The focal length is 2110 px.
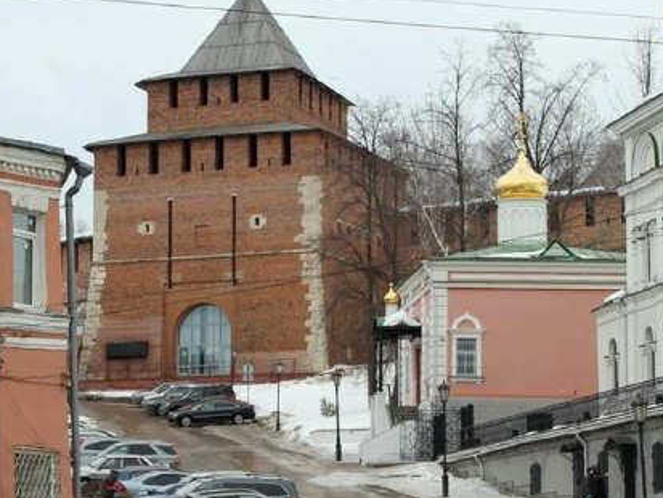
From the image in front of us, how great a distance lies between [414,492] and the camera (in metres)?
55.3

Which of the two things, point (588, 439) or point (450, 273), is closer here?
point (588, 439)

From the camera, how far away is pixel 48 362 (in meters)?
28.5

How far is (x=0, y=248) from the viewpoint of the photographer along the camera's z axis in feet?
92.1

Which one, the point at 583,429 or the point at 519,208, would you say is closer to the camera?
the point at 583,429

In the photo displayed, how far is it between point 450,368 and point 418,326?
11.0 feet

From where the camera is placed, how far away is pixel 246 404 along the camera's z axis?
78.4m

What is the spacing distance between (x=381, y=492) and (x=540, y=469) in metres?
4.37

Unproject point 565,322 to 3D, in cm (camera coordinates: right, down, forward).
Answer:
(766, 239, 6930)

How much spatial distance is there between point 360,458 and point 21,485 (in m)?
38.2

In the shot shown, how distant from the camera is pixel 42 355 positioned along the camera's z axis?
93.1 feet

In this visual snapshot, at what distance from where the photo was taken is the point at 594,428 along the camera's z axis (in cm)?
4988

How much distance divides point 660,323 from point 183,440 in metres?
20.4

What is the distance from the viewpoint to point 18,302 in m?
28.5

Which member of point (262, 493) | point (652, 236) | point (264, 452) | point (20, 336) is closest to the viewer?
point (20, 336)

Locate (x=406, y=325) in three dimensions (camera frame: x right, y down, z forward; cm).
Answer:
(257, 260, 7196)

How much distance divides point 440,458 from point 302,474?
500cm

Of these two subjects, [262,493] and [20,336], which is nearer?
[20,336]

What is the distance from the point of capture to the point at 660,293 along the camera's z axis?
56220 millimetres

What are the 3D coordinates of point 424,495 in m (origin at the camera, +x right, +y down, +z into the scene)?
(2.40, 6.36, 54.48)

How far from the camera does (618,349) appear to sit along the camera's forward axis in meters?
60.3

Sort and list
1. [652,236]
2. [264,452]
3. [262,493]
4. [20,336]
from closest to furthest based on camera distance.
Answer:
[20,336] < [262,493] < [652,236] < [264,452]

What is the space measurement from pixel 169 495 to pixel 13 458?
722 inches
